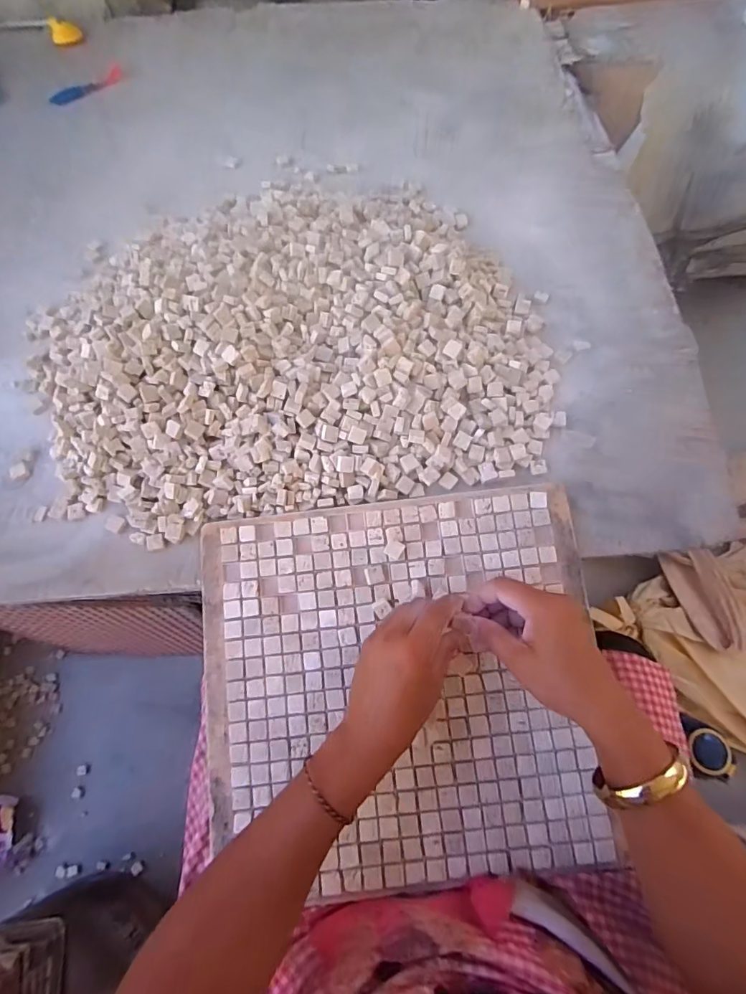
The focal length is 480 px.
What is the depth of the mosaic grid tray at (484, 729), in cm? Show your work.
Edge pixels: (211, 812), (597, 761)
Real size ≈ 33.8 cm
Apparent size = √((597 - 211)² + (812 - 761)²) = 389 px
Distance = focal length × real size / apparent size = 480 × 33.8 / 389 = 41.7 cm
